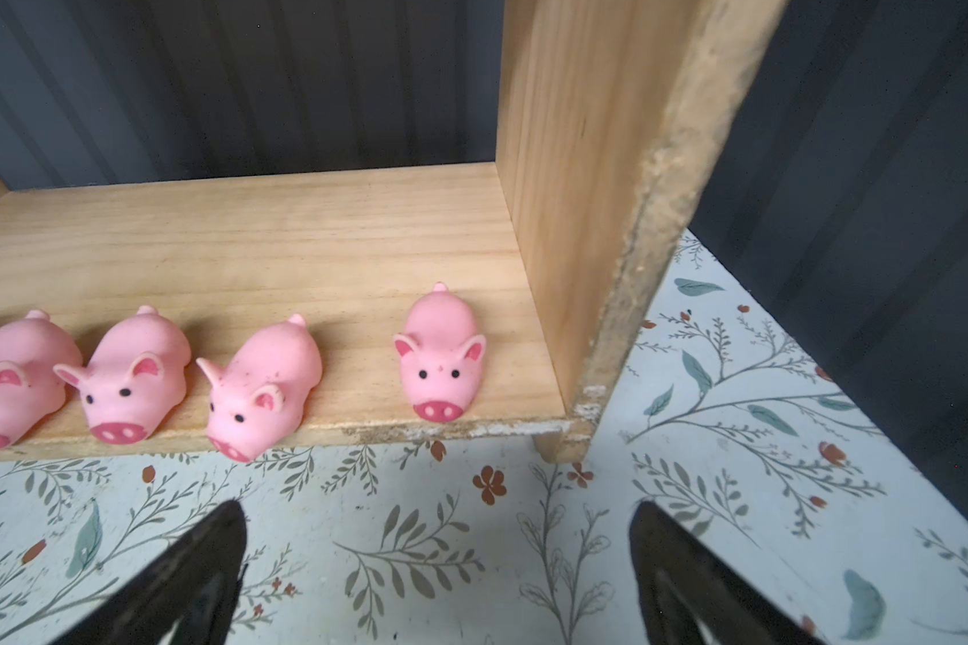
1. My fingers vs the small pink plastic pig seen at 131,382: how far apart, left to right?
Roughly 108 millimetres left for the small pink plastic pig seen at 131,382.
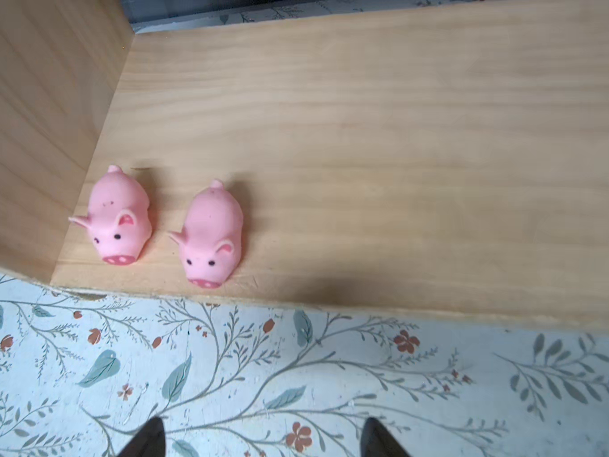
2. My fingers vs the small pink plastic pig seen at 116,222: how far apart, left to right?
Roughly 72 millimetres left for the small pink plastic pig seen at 116,222.
